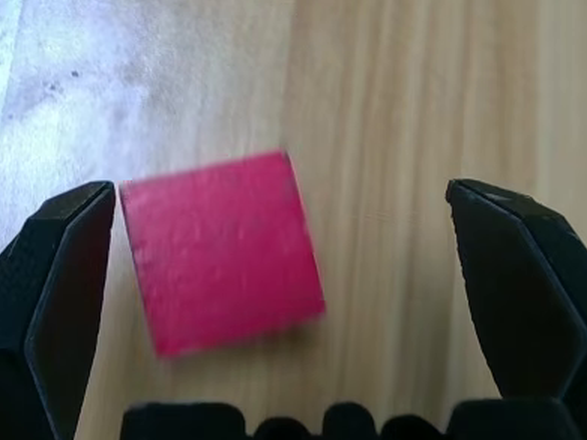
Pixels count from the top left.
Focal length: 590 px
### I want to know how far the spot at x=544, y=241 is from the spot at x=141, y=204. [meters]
0.074

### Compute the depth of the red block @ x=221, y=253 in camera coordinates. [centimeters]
12.3

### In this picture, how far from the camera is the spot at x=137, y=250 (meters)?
0.119

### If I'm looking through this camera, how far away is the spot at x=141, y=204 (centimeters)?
12.0

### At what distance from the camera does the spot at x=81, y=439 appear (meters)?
0.150

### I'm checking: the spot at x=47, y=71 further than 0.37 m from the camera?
No.

